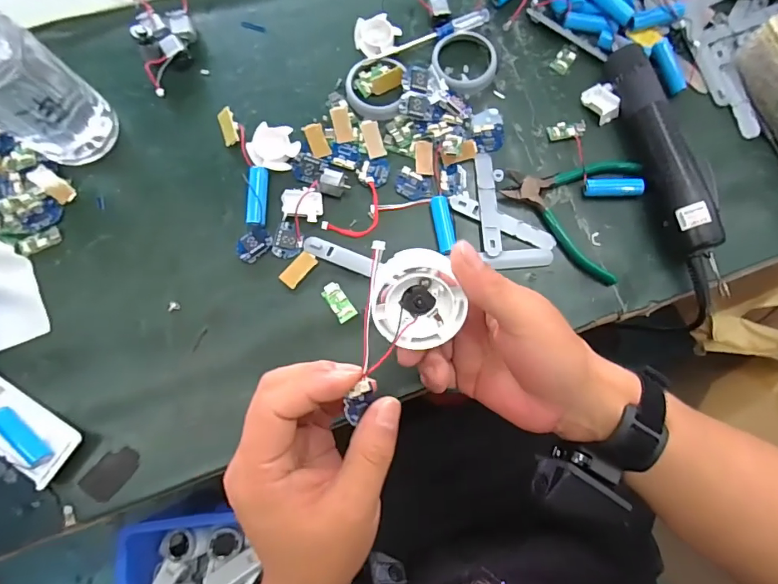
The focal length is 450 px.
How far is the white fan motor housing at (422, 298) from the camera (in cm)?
25.6
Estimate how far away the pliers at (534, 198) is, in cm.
37.8
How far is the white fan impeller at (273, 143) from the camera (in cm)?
37.9
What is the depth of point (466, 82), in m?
0.396
